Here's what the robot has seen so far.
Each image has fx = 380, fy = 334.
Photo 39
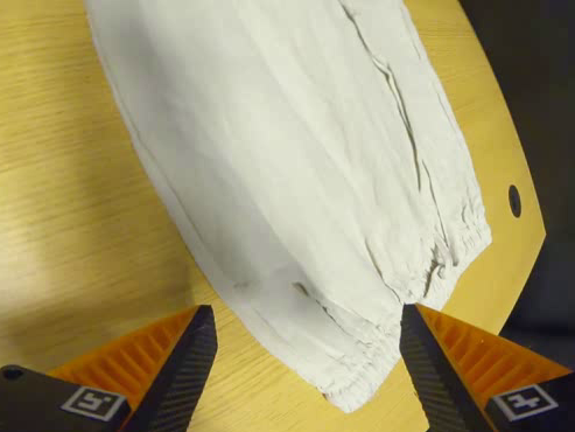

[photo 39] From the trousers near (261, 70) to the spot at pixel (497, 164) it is 43.3 cm.
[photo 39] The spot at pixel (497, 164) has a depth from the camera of 49.1 cm.
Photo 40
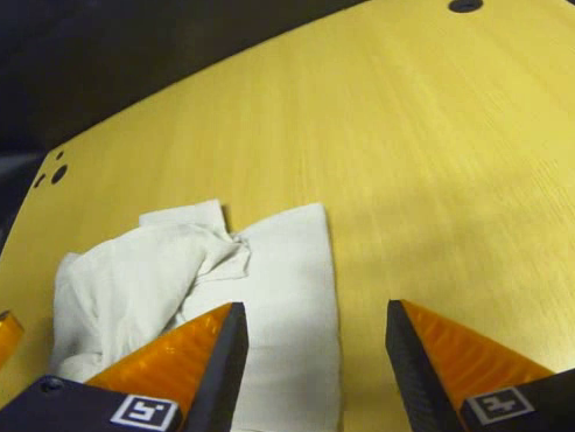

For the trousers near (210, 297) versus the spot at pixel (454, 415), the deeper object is the trousers near (210, 297).
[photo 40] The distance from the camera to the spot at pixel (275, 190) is 40.1 cm.
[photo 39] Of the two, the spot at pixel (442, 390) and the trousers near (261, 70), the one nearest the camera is the spot at pixel (442, 390).
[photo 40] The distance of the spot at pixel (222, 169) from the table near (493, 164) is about 31.9 cm.
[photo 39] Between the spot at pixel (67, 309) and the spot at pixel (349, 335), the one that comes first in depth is the spot at pixel (67, 309).
